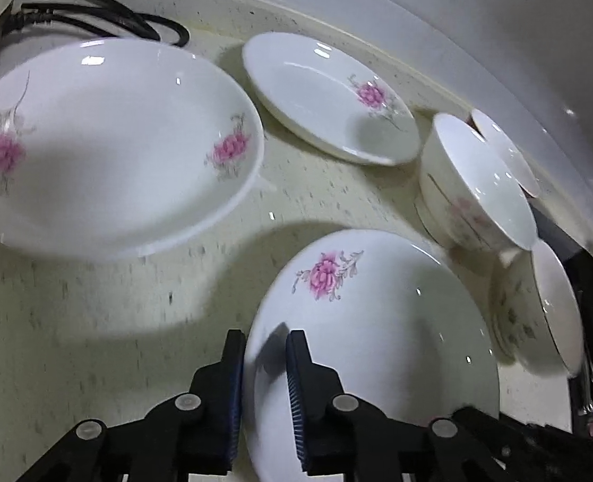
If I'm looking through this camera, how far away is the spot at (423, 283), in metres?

0.174 meters

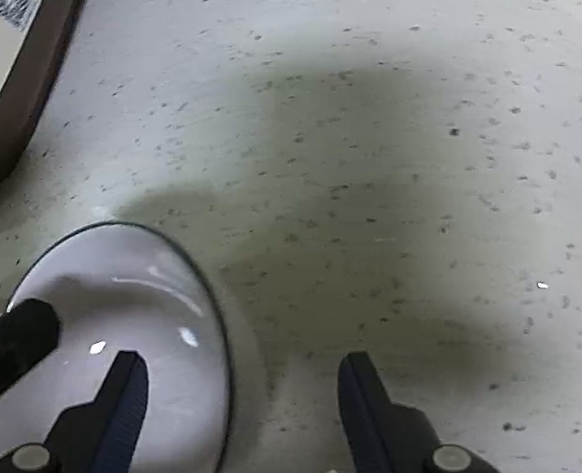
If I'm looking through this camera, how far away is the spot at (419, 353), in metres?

0.144 meters

